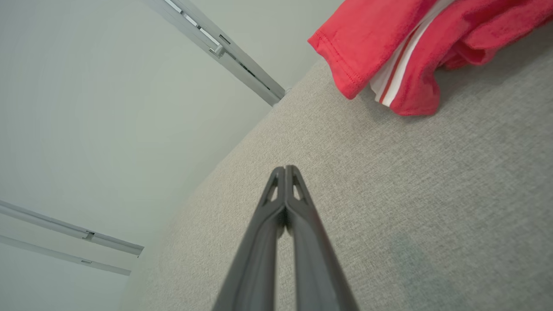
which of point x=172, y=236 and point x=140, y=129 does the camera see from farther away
Point x=140, y=129.
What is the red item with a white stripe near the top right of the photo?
A piece of clothing or cloth
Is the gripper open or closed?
The gripper is closed, with its fingertips together.
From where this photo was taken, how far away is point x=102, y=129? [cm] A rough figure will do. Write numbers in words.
Seventy-two centimetres.
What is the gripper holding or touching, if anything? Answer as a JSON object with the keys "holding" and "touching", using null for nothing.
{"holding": null, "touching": null}
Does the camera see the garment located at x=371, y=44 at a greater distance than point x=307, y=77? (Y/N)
N.
